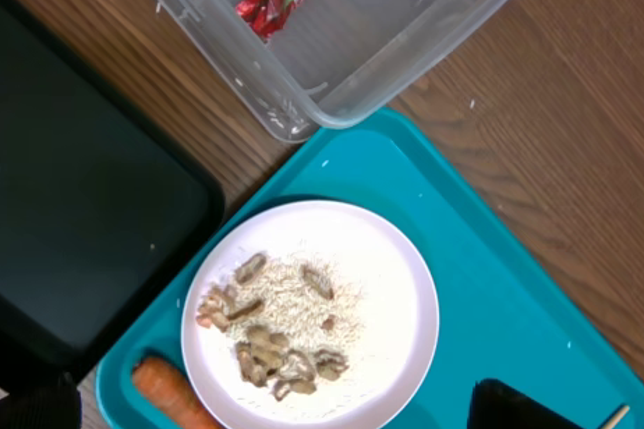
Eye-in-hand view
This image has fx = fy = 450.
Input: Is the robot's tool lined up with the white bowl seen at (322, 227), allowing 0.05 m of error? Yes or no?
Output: No.
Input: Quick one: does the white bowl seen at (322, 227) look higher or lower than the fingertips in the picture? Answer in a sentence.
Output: The white bowl seen at (322, 227) is higher in the picture.
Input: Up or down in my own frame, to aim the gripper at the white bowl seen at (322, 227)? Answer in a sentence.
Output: In the gripper's own frame, pointing straight at the white bowl seen at (322, 227) requires the gripper to move down.
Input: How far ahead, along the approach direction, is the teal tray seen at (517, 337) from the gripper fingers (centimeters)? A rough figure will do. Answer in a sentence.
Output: Ignoring sideways offset, the teal tray seen at (517, 337) is ahead of the fingertips along the gripper's axis by 22 cm.
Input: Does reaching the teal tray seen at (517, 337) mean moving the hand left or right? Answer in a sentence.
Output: The teal tray seen at (517, 337) lies to the gripper's right.
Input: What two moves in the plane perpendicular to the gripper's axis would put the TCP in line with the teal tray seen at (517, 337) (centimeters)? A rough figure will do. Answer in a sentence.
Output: In the gripper's own frame, pointing the fingers straight at the teal tray seen at (517, 337) calls for a shift of 20 cm to the right and 16 cm down.
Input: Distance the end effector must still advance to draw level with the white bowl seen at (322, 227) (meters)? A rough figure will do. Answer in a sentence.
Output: For the fingertips to be even with the white bowl seen at (322, 227), the arm must advance 0.23 m.
